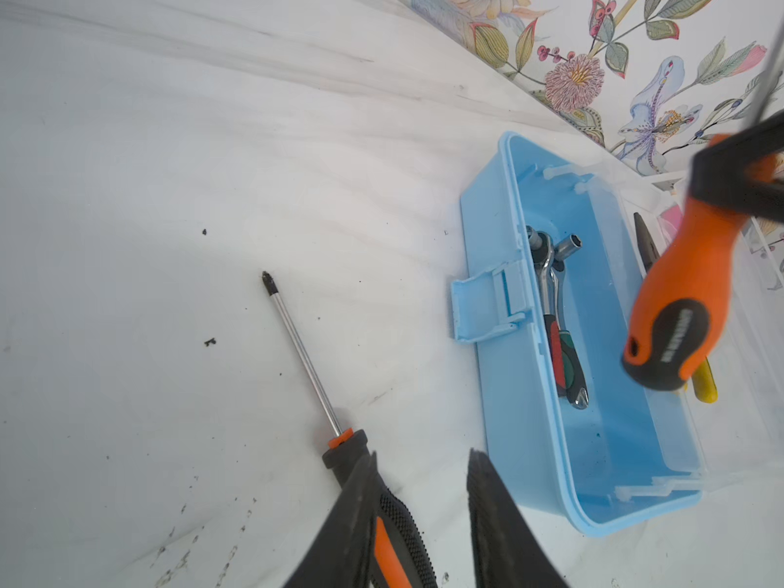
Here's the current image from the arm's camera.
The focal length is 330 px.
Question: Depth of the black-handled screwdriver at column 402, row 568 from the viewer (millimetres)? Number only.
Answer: 161

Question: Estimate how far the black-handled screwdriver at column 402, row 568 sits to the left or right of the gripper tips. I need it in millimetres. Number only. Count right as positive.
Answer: -10

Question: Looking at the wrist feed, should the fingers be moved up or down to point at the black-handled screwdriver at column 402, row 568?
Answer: down

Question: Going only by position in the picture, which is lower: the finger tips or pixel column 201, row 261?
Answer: the finger tips

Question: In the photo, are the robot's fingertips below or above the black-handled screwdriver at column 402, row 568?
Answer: above

